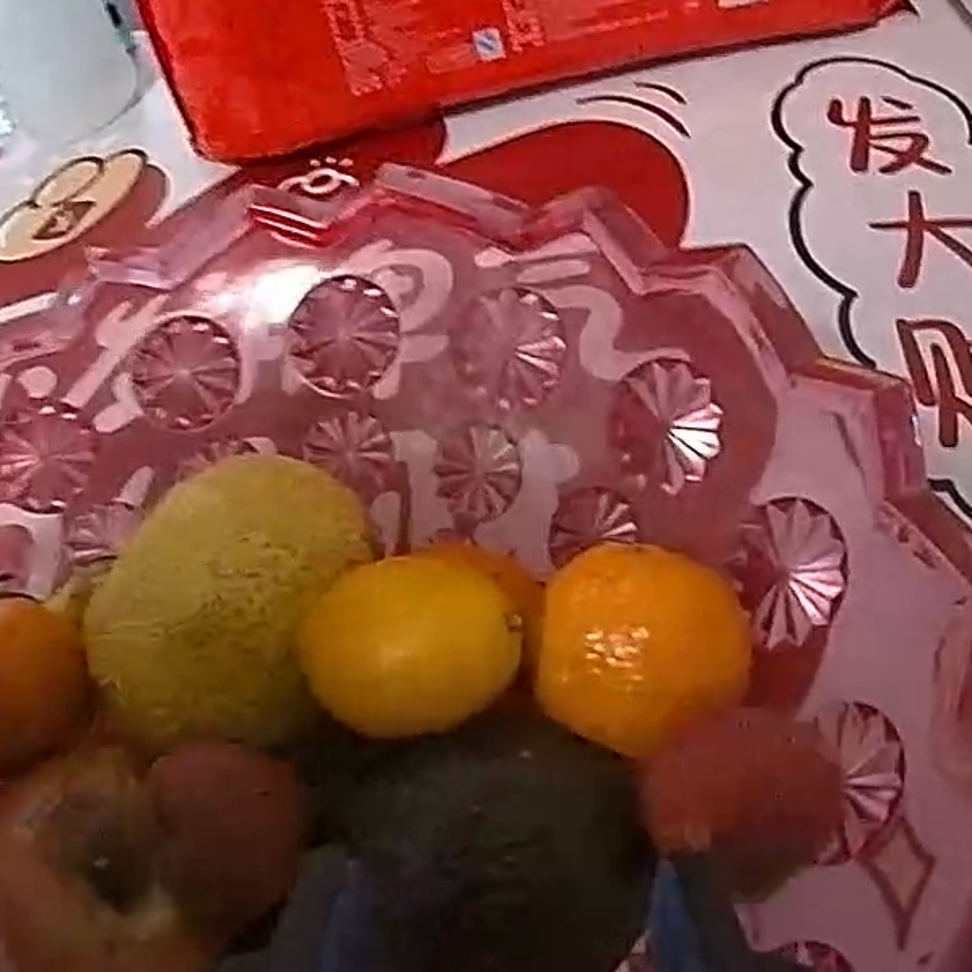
Q: Mirror the photo across its vertical centre line. From the dark avocado, which way is the red apple now, left or right?
A: right B: left
A: A
Q: If a robot that mixes up left and right were told to grab the one on the left in this view, which of the dark avocado or the red apple would it grab?
A: the dark avocado B: the red apple
A: A
Q: From the camera's view, which side of the red lychee at (740,790) should I push, left or right, to slide it toward the dark lychee at (225,818)?
A: left B: right
A: B
Q: After spinning the image half a turn, is the dark lychee at (225,818) on the right-hand side?
A: no B: yes
A: B
